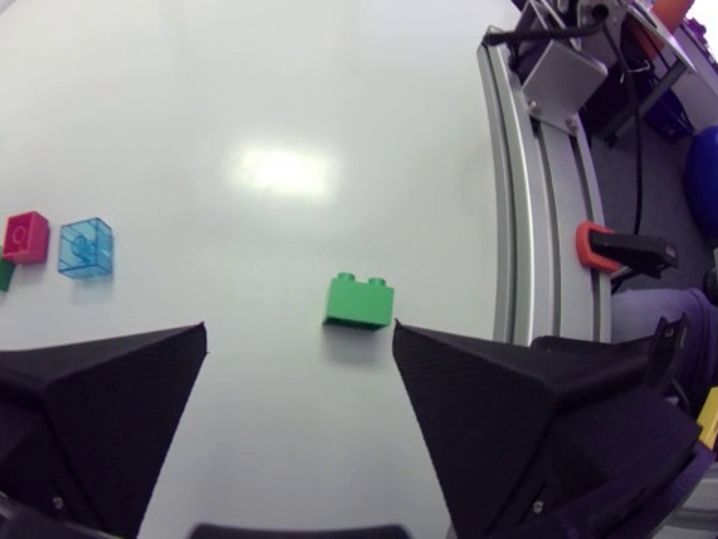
Point [305, 400] and point [365, 210]: which one is nearer to the camera? point [305, 400]
Which is nearer in depth, the blue brick near [84, 246] or point [398, 165]? blue brick near [84, 246]
Report the depth value at the pink brick near [24, 237]. Report lengths in centimeters. Round it. Digits only. 14
